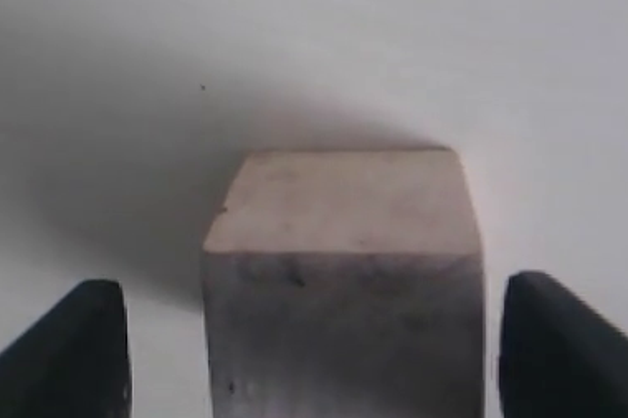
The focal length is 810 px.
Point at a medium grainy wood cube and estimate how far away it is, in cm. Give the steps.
Pixel: (346, 266)
Edges: (207, 323), (483, 323)
Size in pixels = 483 - 207 = 276 px
Real size ≈ 3.8 cm
Depth = focal length · real size / size in pixels = 810 · 3.8 / 276 = 11.2 cm
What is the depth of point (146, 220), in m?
0.158
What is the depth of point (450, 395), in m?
0.114
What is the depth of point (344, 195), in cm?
12.9
